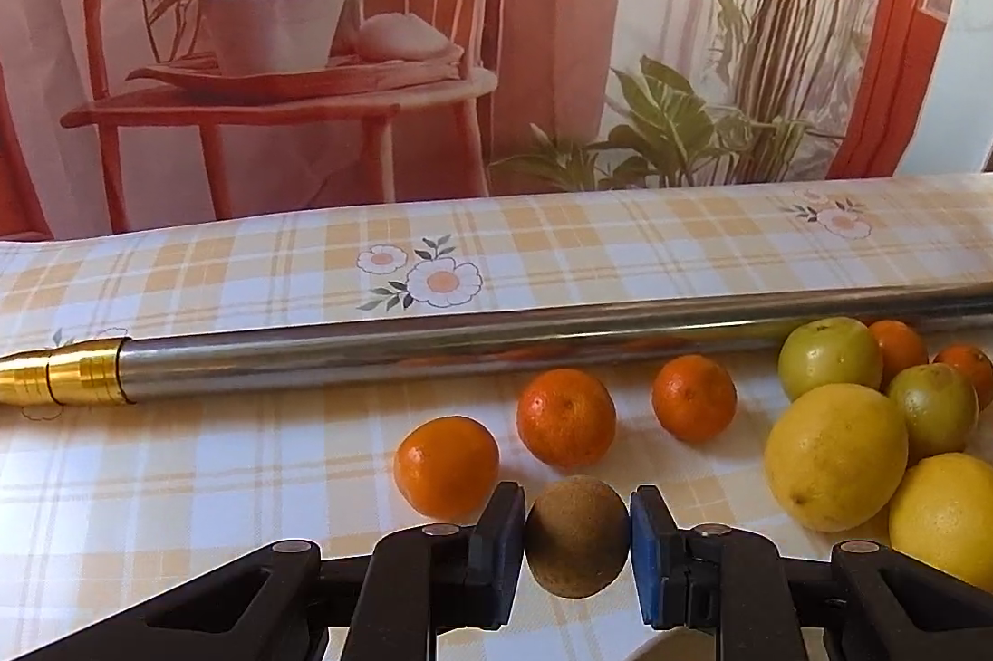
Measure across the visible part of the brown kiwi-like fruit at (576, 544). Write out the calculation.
Actual size ≈ 2.6 cm
Edges: (576, 476), (576, 598)
Apparent size = 598 - 476 = 122 px
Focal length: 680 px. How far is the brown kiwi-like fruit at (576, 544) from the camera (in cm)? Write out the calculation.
Depth = focal length · actual size / apparent size = 680 · 2.6 / 122 = 14.5 cm
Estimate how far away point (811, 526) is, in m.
0.242
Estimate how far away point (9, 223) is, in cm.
58.0
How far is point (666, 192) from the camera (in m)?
0.441
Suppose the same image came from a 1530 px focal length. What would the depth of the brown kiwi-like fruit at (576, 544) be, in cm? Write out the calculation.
Depth = focal length · actual size / apparent size = 1530 · 2.6 / 122 = 32.6 cm
